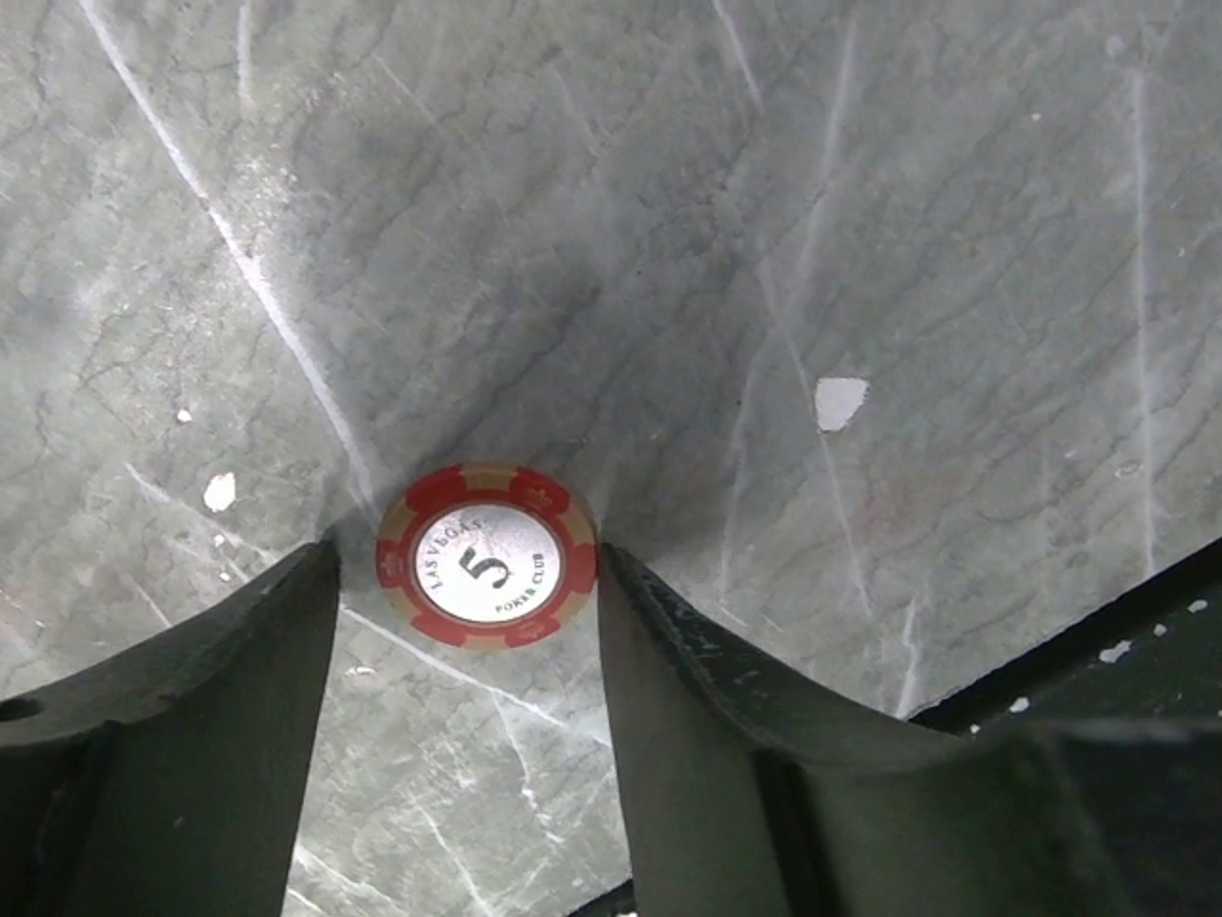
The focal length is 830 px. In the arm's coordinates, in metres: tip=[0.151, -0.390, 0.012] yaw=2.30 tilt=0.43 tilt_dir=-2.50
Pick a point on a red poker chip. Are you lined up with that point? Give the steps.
Red poker chip: at (487, 539)
Where the gripper would land: (466, 560)
Error right in the picture ≈ 0.004 m
Error up in the picture ≈ 0.006 m
Picture right, in the arm's axes = (cos(yaw), sin(yaw)) = (cos(2.30), sin(2.30)) = (-0.666, 0.746)
Picture up, in the arm's axes = (-sin(yaw), cos(yaw)) = (-0.746, -0.666)
Move = error right · picture right + error up · picture up = 0.004 · (-0.666, 0.746) + 0.006 · (-0.746, -0.666) = (-0.007, -0.001) m
Target = tip + move = (0.151, -0.390) + (-0.007, -0.001) = (0.144, -0.391) m
Distance to move = √((-0.007)² + (-0.001)²) = 0.007 m
Lined up (within 0.02 m)? 0.007 < 0.02, so yes
